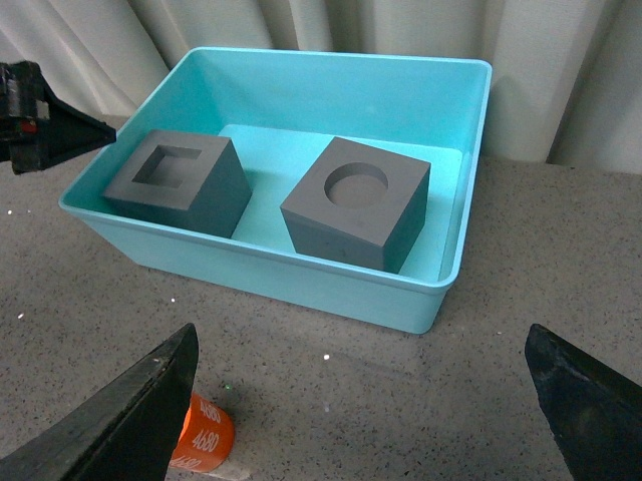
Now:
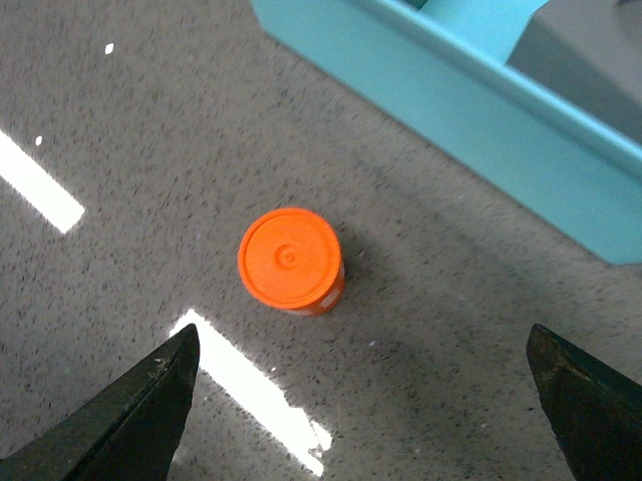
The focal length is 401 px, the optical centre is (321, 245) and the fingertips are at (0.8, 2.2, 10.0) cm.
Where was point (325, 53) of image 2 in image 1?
[177, 266]
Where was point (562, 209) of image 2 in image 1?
[372, 313]
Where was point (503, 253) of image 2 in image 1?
[345, 356]
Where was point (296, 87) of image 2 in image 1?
[168, 294]
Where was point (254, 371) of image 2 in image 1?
out of view
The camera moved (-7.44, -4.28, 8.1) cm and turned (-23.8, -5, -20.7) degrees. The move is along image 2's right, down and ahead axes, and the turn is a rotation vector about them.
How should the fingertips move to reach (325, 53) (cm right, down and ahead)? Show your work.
In image 1: (177, 266)
Lens distortion: small
With the camera's turn undone = (177, 266) rotated by (23.8, 5, 20.7) degrees = (237, 47)
Parallax in x = 237 - 325 = -88 px
Pixels from centre = 237 - 321 = -84 px
Depth = (focal length × move right - pixels from centre × move ahead) / parallax = (401 × (-7.44) - (-84) × 8.1) / (-88) = (-2983.44 - (-680.4)) / (-88) = -2303.04 / (-88) = 26.2 cm
Right of the camera = (x - centre x) × depth / focal length = (325 - 321) × 26.2 / 401 = 0.3 cm
Down from the camera = (y - centre y) × depth / focal length = (53 - 245) × 26.2 / 401 = -12.5 cm
From the fingertips = (right, down, depth) - fingertips = (0.3, -12.5, 26.2) - (0.8, 2.2, 10.0) = (-0.5, -14.7, 16.2) cm
Between the fingers? no
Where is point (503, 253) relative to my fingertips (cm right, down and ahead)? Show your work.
In image 1: (345, 356)
Lens distortion: small
With the camera's turn undone = (345, 356) rotated by (23.8, 5, 20.7) degrees = (369, 198)
Parallax in x = 369 - 503 = -134 px
Pixels from centre = 369 - 321 = 48 px
Depth = (focal length × move right - pixels from centre × move ahead) / parallax = (401 × (-7.44) - 48 × 8.1) / (-134) = (-2983.44 - 388.8) / (-134) = -3372.24 / (-134) = 25.2 cm
Right of the camera = (x - centre x) × depth / focal length = (503 - 321) × 25.2 / 401 = 11.4 cm
Down from the camera = (y - centre y) × depth / focal length = (253 - 245) × 25.2 / 401 = 0.5 cm
From the fingertips = (right, down, depth) - fingertips = (11.4, 0.5, 25.2) - (0.8, 2.2, 10.0) = (10.6, -1.7, 15.2) cm
Between the fingers? no
